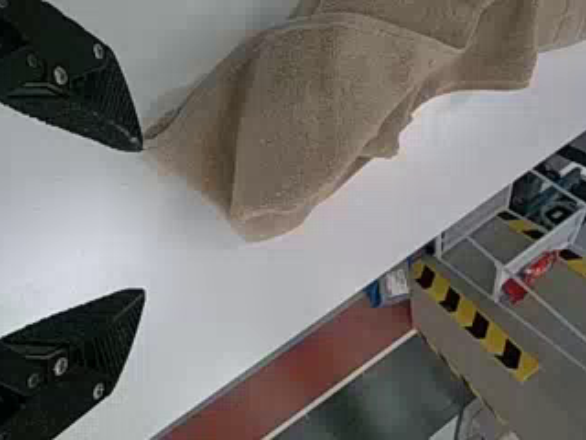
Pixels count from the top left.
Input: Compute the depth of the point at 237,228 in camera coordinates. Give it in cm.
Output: 35.7 cm
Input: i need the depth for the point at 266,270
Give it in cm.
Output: 43.3 cm
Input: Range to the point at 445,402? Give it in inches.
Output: 190.6 in
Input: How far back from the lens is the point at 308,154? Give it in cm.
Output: 31.0 cm
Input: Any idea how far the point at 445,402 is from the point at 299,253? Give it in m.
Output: 5.245 m
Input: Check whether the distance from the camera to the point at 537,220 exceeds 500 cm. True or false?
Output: false
